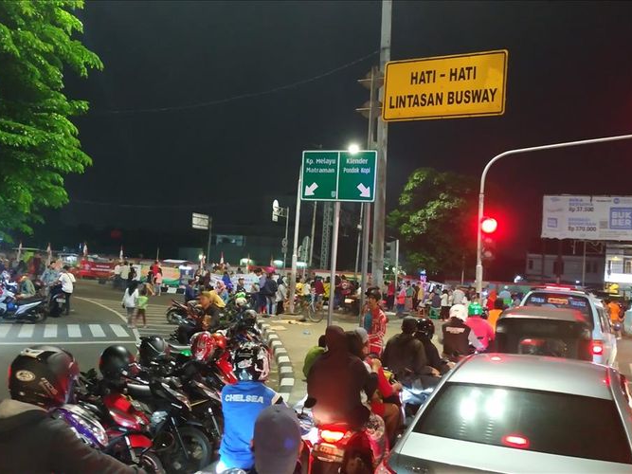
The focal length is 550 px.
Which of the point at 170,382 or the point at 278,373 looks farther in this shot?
the point at 278,373

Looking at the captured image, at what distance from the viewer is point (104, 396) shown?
5.30 metres

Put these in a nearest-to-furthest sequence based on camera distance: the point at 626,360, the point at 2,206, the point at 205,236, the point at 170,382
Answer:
the point at 170,382
the point at 2,206
the point at 626,360
the point at 205,236

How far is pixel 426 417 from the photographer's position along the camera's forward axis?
3.55 meters

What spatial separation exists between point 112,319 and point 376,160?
12999 millimetres

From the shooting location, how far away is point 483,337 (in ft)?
29.4

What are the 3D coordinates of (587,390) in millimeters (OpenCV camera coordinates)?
(1719, 967, 3452)

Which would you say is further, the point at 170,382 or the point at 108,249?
the point at 108,249

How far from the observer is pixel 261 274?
20839 millimetres

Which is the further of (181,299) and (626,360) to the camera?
(181,299)

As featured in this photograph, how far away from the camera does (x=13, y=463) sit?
2.17 metres

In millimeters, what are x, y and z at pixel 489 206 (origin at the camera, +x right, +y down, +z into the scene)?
(10287, -1826, 32533)

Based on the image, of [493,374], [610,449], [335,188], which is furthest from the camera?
[335,188]

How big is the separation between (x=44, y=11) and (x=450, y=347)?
842cm

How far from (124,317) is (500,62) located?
15.8 metres

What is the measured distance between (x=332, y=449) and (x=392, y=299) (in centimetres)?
2353

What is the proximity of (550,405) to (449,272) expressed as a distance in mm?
31853

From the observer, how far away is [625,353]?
16.6 metres

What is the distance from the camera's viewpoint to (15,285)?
748 inches

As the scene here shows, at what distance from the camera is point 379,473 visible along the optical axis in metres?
3.22

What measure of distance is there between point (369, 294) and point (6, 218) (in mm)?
7217

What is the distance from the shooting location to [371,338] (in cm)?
926

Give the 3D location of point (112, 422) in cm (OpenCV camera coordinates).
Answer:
(-185, 168, 506)
